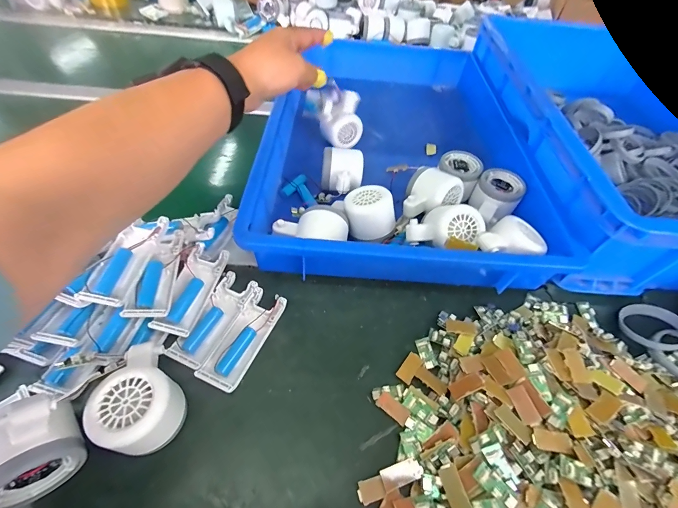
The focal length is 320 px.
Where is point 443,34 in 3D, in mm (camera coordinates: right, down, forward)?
(262, -551, 796)

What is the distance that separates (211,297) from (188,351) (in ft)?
0.204

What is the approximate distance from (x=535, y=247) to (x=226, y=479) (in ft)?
1.207

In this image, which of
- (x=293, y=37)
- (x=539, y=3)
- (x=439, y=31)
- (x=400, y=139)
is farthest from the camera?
(x=539, y=3)

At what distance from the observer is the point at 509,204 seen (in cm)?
41.0

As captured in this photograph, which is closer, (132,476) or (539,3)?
(132,476)

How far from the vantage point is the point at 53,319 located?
11.77 inches

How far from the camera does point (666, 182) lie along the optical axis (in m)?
0.477

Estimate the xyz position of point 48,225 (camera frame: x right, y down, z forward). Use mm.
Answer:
(-163, -16, 178)

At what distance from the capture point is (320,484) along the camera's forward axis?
10.22 inches

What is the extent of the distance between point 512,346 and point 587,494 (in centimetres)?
12.1

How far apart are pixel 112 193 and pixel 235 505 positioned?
0.250 m

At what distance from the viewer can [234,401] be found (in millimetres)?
293

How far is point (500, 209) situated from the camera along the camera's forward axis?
0.409 m

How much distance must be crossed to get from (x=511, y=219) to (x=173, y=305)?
379 millimetres

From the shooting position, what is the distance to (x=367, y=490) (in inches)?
10.02

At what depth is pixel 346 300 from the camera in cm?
36.5

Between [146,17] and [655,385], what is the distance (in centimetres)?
118.4

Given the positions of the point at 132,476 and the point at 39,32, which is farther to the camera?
the point at 39,32

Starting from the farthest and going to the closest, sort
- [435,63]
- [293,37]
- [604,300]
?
1. [435,63]
2. [604,300]
3. [293,37]

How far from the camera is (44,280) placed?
183mm

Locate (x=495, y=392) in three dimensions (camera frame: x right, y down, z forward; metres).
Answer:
(0.144, 0.128, 0.293)

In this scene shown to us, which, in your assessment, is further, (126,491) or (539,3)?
(539,3)
